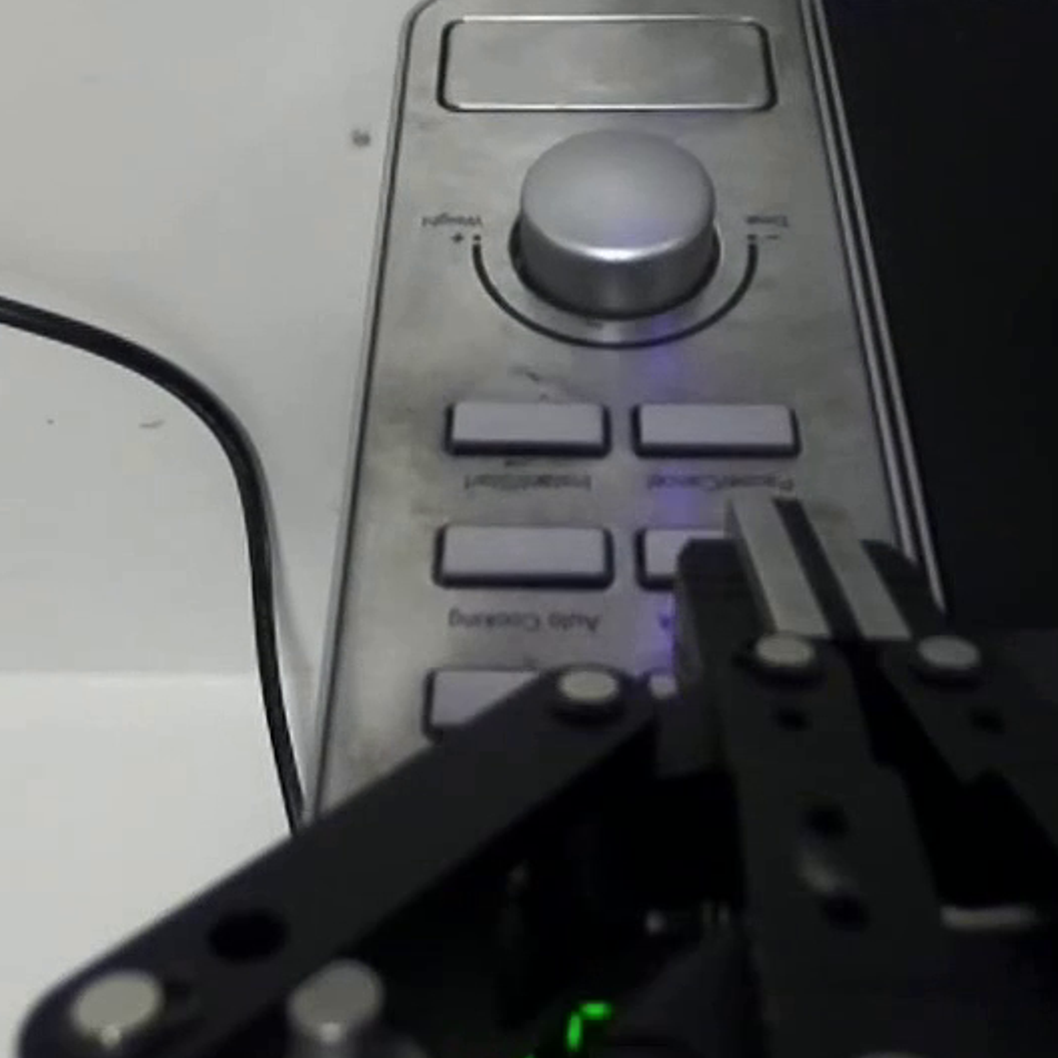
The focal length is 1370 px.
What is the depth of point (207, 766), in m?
0.494
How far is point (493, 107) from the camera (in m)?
0.242
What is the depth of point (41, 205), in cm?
33.2
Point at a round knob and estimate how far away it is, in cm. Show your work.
Position in the image: (618, 219)
Opposite edges: (513, 225), (716, 225)
Apparent size = 716 - 513 = 203 px
True size ≈ 3.1 cm
Distance = focal length · true size / apparent size = 1370 · 3.1 / 203 = 20.9 cm
